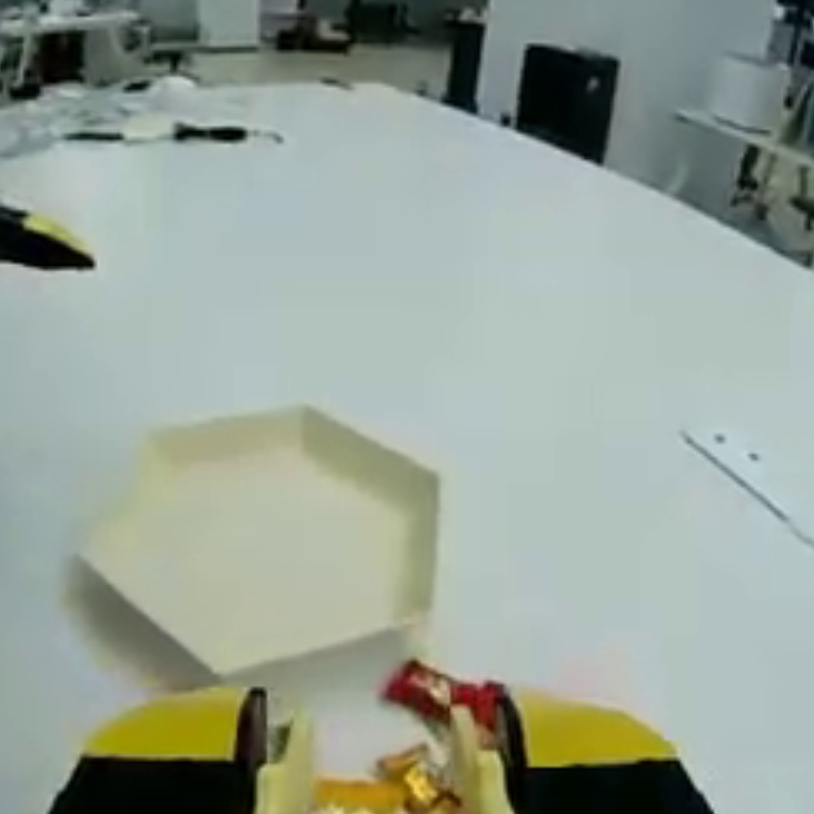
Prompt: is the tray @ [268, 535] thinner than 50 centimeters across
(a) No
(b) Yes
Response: b

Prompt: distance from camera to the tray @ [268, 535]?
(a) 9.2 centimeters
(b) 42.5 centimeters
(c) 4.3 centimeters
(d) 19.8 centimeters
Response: b

